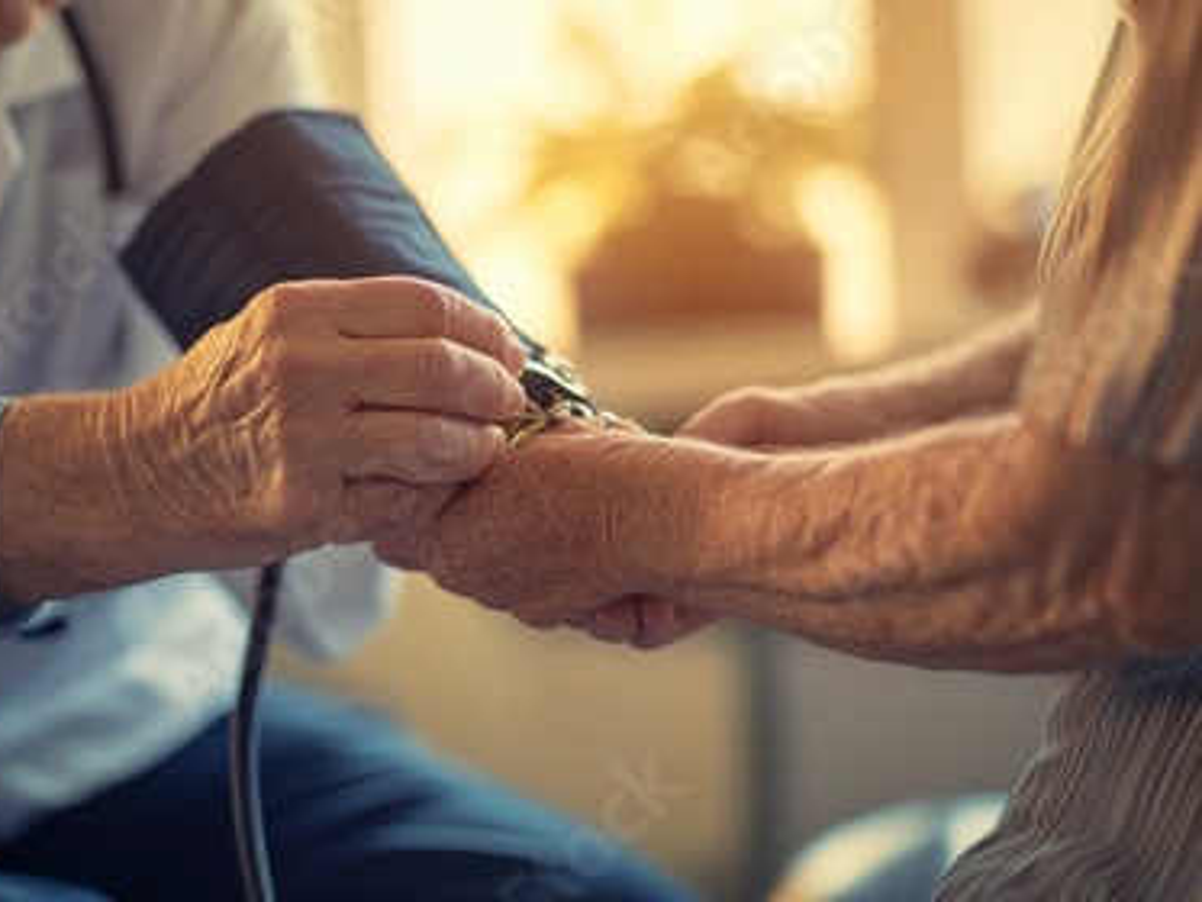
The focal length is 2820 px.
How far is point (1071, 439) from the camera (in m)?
0.823
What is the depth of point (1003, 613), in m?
0.859
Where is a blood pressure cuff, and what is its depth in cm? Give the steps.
Location: (281, 223)
Edges: (124, 252), (414, 201)
Size in pixels = √((414 - 124)² + (252 - 201)²) = 294 px
Real size ≈ 12.8 cm
Depth = focal length × real size / size in pixels = 2820 × 12.8 / 294 = 122.8 cm
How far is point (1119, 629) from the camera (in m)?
0.843
